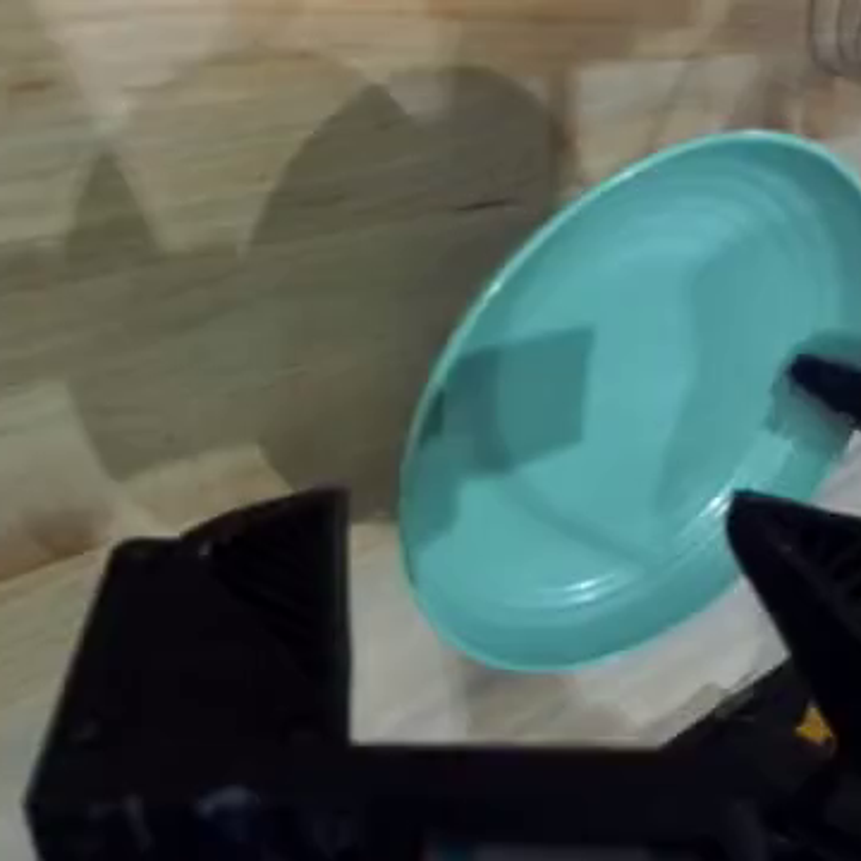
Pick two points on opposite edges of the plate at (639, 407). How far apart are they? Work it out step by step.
Real size ≈ 16.8 cm
Edge pixels: (434, 622), (850, 173)
Size in pixels = sqrt((850 - 434)^2 + (622 - 173)^2) = 612 px
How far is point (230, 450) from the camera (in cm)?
31.6
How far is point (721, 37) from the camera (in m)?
0.389
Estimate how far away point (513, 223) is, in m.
0.356
